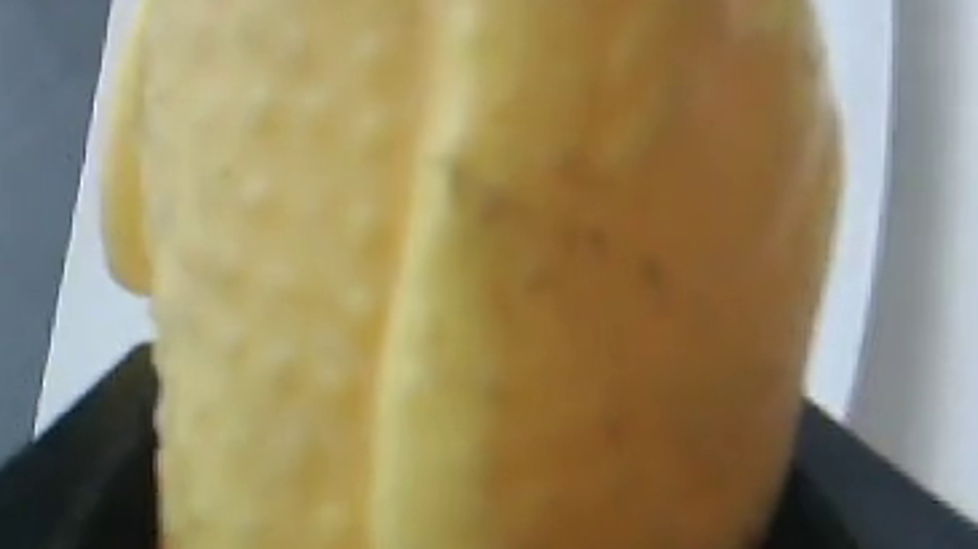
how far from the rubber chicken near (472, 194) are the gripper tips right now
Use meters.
~0.043 meters
